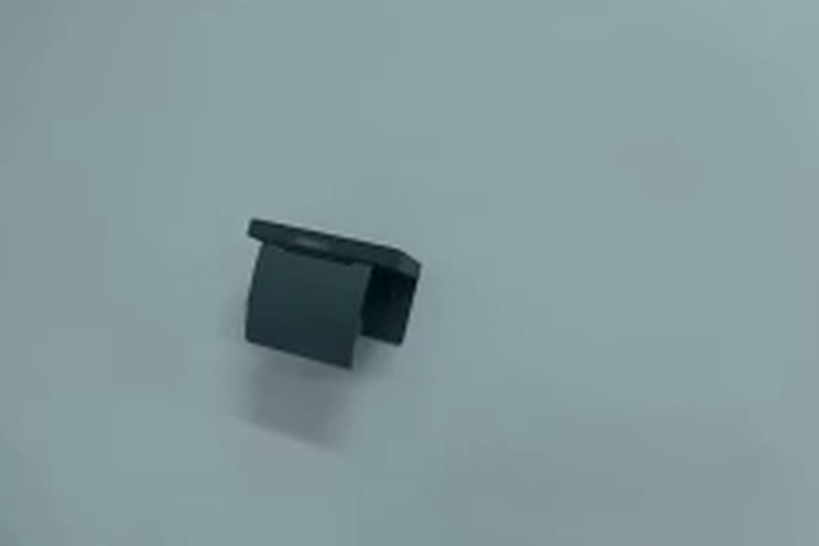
How wide is the dark paper holder from the gripper's point of view? Measure in centimeters.
Answer: ~12.8 cm
how long the dark paper holder is? Measure in centimeters.
Answer: ~18.1 cm
The dark paper holder is how far from the camera? Measure in centimeters.
Answer: ~52.0 cm
